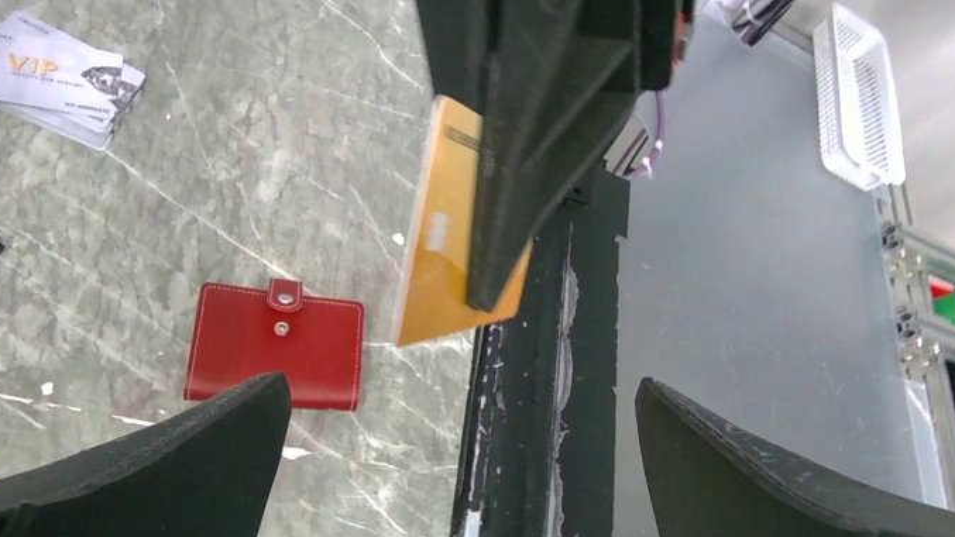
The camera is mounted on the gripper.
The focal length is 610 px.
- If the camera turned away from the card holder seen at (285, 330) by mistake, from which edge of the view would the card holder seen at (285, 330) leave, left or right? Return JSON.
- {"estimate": "left"}
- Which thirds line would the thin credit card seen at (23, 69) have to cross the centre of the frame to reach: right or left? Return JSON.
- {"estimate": "right"}
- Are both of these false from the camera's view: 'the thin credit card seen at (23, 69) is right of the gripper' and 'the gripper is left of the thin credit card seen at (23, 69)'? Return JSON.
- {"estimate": "yes"}
